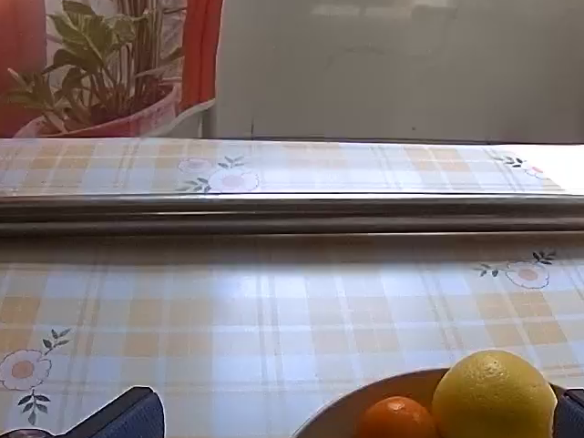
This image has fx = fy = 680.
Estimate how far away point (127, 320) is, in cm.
37.4
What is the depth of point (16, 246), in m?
0.41
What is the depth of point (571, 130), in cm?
172.9
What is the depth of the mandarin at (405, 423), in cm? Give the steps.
Actual size ~ 3.6 cm
Edge pixels: (354, 434), (434, 417)
Apparent size = sqrt((434 - 354)**2 + (434 - 417)**2) = 82 px
Distance = focal length * actual size / apparent size = 680 * 3.6 / 82 = 29.9 cm
